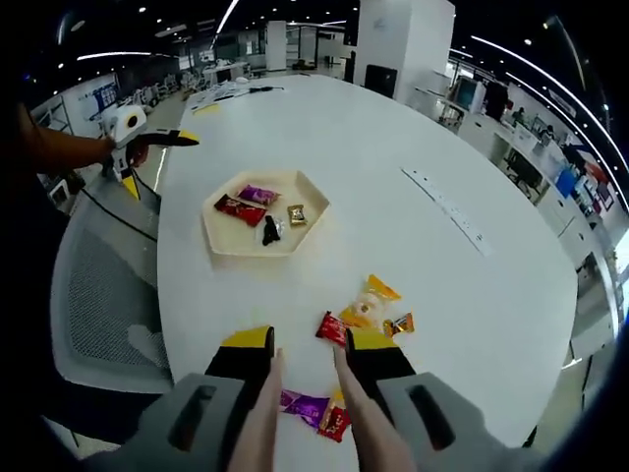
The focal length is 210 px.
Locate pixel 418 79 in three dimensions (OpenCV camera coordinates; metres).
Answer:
(1.452, -2.178, 1.934)

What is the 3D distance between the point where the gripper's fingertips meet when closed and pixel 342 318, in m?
0.134

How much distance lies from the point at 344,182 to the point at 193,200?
32.6 cm

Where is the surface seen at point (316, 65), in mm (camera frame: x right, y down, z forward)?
(155, -5502, 4914)

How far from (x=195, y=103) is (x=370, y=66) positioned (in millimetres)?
2318

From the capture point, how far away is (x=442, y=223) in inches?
14.45

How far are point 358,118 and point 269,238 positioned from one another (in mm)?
642

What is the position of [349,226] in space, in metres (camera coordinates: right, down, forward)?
(0.064, -0.020, 0.351)

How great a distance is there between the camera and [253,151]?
0.500 metres

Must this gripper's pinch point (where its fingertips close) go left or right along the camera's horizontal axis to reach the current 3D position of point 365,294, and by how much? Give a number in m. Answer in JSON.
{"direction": "right", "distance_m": 0.061}

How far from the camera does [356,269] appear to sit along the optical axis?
30.0 cm

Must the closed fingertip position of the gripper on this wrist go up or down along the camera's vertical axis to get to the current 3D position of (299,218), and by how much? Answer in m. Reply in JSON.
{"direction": "up", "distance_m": 0.087}

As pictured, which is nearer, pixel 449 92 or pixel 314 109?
pixel 314 109

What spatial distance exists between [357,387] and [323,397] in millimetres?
182

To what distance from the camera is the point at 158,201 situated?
0.397 meters

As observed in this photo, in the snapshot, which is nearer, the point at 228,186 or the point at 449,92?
the point at 228,186

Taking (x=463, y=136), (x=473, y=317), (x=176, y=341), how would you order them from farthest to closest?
(x=463, y=136), (x=473, y=317), (x=176, y=341)

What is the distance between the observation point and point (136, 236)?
297 mm

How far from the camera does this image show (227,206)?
0.346 m

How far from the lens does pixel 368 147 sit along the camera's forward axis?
1.763 feet

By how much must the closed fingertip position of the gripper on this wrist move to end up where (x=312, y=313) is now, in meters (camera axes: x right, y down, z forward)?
(-0.011, 0.042, 0.131)

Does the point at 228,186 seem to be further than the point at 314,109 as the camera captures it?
No

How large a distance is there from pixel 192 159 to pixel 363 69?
10.524 feet

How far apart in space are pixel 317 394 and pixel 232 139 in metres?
0.659

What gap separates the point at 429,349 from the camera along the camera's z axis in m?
0.222

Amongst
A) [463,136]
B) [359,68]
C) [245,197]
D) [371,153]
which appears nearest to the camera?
[245,197]

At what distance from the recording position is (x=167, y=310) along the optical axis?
242 millimetres
